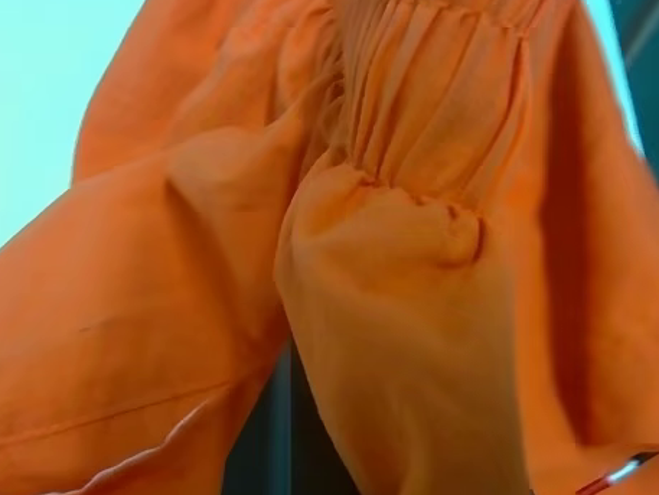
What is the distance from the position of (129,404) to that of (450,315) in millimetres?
58

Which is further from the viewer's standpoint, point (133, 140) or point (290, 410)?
point (133, 140)

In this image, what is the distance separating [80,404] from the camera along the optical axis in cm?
9.1

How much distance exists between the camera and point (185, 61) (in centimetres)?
18.1

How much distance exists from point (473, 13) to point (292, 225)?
3.7 cm

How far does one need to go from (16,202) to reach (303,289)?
0.147 meters

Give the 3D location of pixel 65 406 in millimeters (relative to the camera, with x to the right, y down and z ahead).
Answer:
(-44, 26, 90)

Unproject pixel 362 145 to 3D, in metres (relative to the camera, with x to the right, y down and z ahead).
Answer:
(0.004, -0.014, 0.077)

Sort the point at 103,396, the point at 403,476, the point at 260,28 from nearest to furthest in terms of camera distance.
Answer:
1. the point at 403,476
2. the point at 103,396
3. the point at 260,28

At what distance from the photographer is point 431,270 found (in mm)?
68

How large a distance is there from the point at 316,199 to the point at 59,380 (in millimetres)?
55

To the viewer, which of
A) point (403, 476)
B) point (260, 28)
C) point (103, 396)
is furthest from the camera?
point (260, 28)

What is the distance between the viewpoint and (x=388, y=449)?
0.062 meters

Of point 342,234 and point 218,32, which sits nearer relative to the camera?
point 342,234

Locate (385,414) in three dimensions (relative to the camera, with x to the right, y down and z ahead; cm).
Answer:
(0.6, 1.9, 6.2)

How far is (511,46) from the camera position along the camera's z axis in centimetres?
7.6

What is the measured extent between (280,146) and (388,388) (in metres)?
0.058

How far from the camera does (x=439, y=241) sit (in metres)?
0.068

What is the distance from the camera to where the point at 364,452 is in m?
0.062

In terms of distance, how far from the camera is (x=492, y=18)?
3.04 inches

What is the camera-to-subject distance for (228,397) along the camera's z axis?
9.4 cm

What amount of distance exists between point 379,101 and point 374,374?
0.036m

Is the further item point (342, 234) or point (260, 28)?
point (260, 28)
